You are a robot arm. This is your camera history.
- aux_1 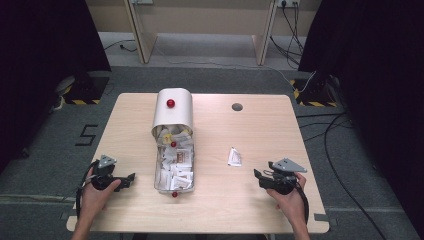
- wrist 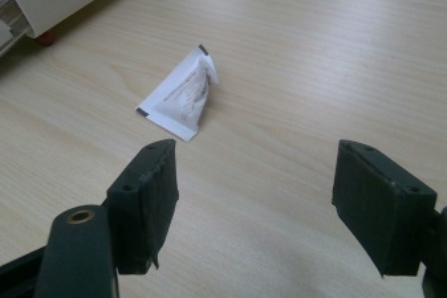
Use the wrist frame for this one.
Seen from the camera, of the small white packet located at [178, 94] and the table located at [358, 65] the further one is the table.
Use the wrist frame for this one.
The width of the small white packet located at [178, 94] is 2.1 inches.
